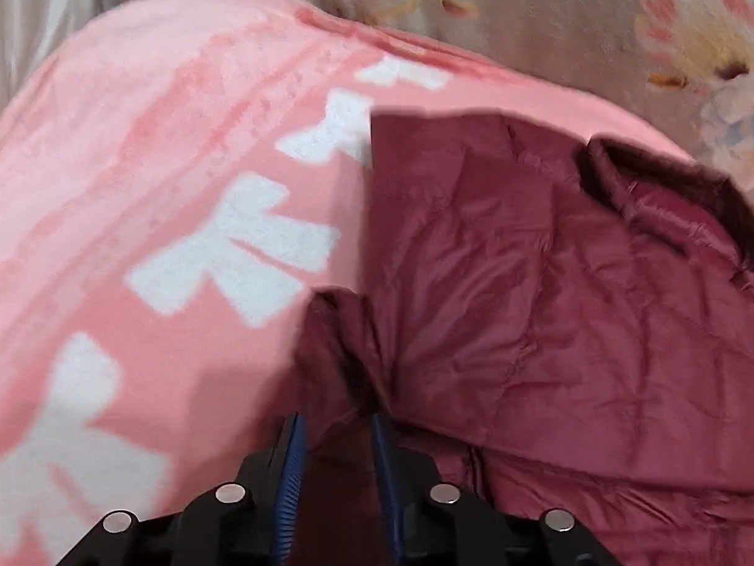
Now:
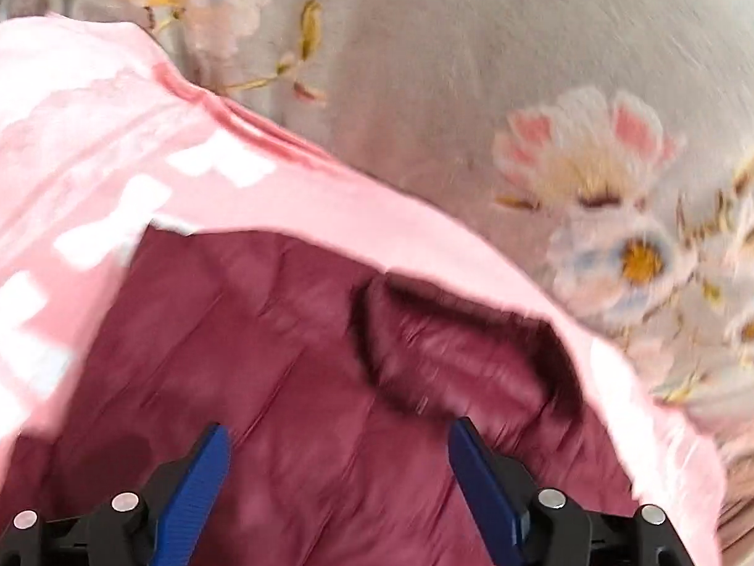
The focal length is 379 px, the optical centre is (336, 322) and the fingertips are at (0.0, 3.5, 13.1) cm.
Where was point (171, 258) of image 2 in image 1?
[412, 131]
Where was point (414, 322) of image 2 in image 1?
[628, 181]
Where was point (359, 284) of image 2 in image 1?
[577, 148]
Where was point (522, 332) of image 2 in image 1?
[710, 186]
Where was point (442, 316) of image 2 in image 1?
[646, 178]
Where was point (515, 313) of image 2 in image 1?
[702, 167]
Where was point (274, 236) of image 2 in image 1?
[491, 114]
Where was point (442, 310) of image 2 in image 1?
[646, 170]
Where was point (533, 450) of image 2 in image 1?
[745, 293]
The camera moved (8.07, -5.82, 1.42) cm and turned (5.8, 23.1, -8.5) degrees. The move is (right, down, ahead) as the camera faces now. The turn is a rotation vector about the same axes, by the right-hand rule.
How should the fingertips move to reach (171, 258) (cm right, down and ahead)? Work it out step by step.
Same point in image 1: (412, 131)
Lens distortion: too large to triangulate
Depth ~ 22.9 cm
Right of the camera ~ -10.8 cm
Down from the camera ~ -4.2 cm
Offset = (right, down, depth) - fingertips = (-10.8, -4.2, 22.9) - (0.0, 3.5, 13.1) = (-10.8, -7.7, 9.8) cm
If I closed now, would that point be between the fingertips? no
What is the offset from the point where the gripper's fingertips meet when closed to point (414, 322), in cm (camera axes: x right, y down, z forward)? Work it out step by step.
Same point in image 1: (628, 181)
Lens distortion: too large to triangulate
Depth ~ 30.1 cm
Right of the camera = (x - centre x) * depth / focal length = (414 - 336) * 30.1 / 379 = 6.2 cm
Down from the camera = (y - centre y) * depth / focal length = (322 - 322) * 30.1 / 379 = 0.0 cm
Offset = (right, down, depth) - fingertips = (6.2, 0.0, 30.1) - (0.0, 3.5, 13.1) = (6.2, -3.5, 17.0) cm
If I closed now, would that point be between the fingertips? no
